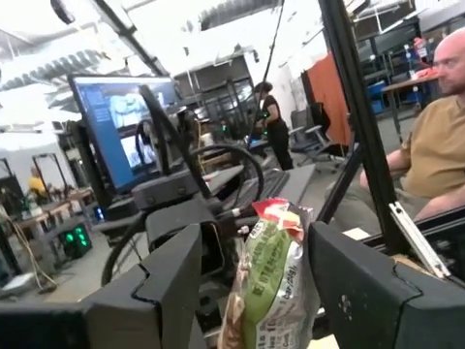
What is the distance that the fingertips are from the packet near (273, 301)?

24mm

